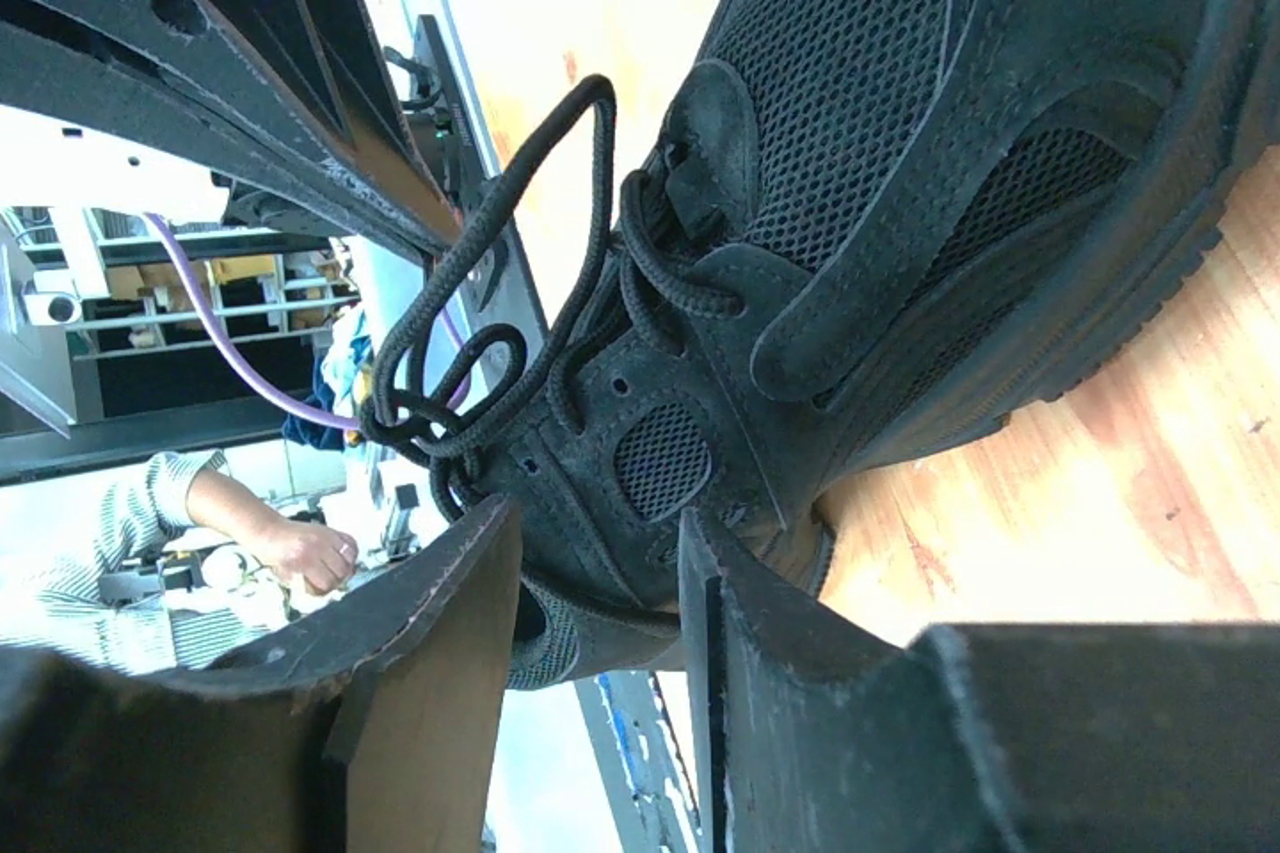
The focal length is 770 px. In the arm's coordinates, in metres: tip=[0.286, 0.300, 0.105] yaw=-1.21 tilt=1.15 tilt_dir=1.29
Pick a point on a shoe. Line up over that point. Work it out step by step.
Shoe: at (920, 203)
Where the gripper would land: (659, 499)
Gap right in the picture: about 0.044 m
Gap up in the picture: about 0.058 m
Picture right, in the arm's axes = (cos(yaw), sin(yaw)) = (cos(-1.21), sin(-1.21)) = (0.353, -0.936)
Picture up, in the arm's axes = (-sin(yaw), cos(yaw)) = (0.936, 0.353)
Move = gap right * picture right + gap up * picture up = 0.044 * (0.353, -0.936) + 0.058 * (0.936, 0.353) = (0.070, -0.021) m
Goal = tip + move = (0.286, 0.300) + (0.070, -0.021) = (0.356, 0.279) m
Length of the move = sqrt(0.070^2 + (-0.021)^2) = 0.073 m
Lined up to begin with (within 0.02 m)? 0.073 >= 0.02, so no
